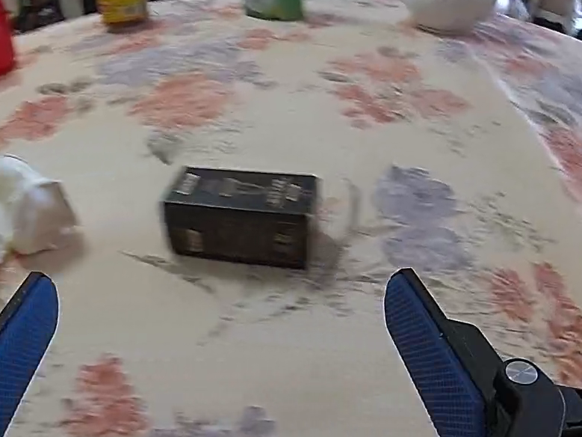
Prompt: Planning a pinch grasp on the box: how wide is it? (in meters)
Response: 0.052 m.

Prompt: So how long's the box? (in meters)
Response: 0.084 m.

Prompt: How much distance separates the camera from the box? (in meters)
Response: 0.246 m.

